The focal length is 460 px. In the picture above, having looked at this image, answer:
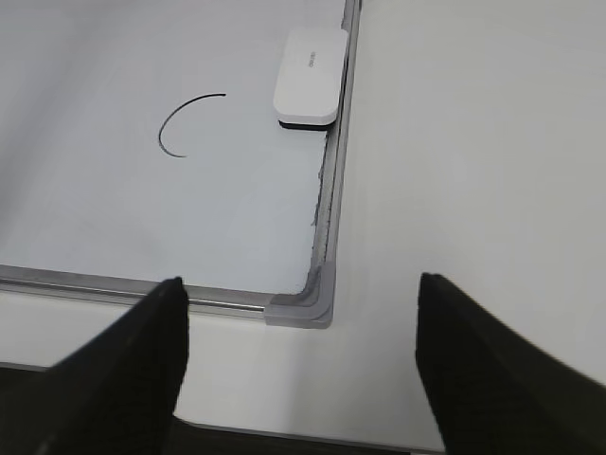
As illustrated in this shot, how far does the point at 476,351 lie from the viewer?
0.280 feet

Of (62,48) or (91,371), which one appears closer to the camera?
(91,371)

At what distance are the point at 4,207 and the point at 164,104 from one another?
0.584ft

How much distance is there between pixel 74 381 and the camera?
0.074 meters

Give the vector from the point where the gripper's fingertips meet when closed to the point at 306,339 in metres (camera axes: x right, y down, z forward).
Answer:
(0.002, 0.072, 0.229)

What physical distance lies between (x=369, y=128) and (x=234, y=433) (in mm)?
299

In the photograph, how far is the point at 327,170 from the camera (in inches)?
16.83

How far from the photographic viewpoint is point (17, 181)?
442 mm

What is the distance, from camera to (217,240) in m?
0.394

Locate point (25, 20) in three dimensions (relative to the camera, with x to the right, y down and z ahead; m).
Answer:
(-0.355, -0.241, 0.593)

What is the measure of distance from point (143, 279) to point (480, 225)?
11.18 inches

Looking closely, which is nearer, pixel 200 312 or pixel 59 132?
pixel 200 312

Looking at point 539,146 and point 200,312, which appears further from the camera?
point 539,146

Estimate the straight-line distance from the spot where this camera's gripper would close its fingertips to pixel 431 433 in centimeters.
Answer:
24.0

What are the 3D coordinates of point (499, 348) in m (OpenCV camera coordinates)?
(0.035, 0.025, 0.084)

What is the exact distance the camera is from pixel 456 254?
38.3 centimetres

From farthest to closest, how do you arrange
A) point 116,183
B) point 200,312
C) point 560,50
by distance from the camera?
point 560,50 > point 116,183 > point 200,312

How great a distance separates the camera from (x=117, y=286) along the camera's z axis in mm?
372

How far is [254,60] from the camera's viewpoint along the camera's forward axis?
52.4 centimetres

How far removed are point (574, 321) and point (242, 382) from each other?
0.247m

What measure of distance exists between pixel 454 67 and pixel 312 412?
383 mm

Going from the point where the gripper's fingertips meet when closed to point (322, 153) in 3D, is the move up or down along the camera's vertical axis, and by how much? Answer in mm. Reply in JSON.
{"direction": "up", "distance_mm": 80}

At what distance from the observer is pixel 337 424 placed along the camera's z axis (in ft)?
1.037

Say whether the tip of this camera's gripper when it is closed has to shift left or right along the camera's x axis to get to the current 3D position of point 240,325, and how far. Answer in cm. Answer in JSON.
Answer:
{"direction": "left", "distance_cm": 4.8}

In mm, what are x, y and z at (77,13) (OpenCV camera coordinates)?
(-290, -249, 596)

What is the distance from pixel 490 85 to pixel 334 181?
20.9 centimetres

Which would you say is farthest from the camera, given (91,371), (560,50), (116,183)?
(560,50)
